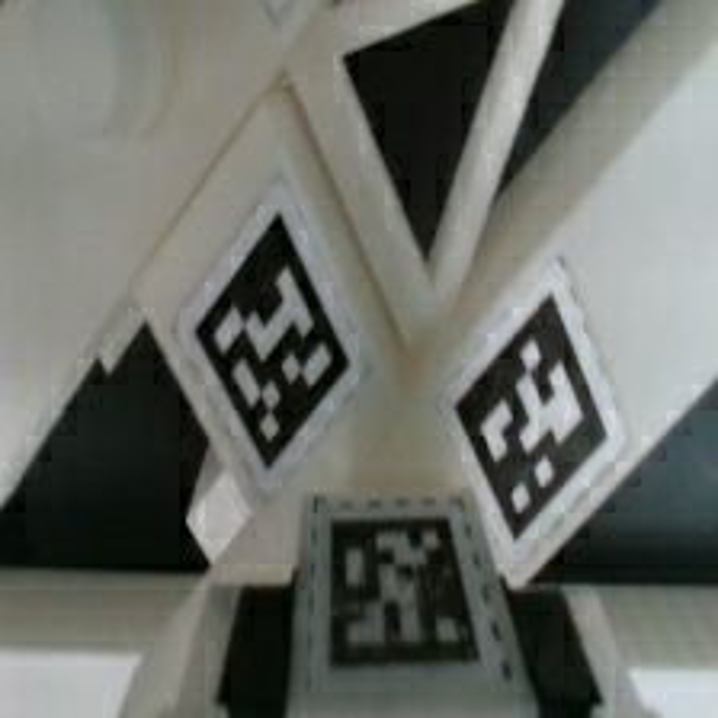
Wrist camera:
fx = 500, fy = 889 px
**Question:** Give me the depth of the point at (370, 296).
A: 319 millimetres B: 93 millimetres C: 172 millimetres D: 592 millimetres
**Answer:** B

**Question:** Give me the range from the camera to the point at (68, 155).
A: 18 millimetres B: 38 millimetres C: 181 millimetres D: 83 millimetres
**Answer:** D

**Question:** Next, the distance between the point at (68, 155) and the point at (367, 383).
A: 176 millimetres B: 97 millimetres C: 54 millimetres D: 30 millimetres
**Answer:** C

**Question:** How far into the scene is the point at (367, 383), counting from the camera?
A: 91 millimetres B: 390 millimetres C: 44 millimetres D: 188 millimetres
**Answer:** A

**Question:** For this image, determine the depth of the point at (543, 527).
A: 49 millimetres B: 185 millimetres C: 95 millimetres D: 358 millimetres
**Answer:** C

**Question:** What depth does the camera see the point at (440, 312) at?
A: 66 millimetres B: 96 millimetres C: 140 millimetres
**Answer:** B

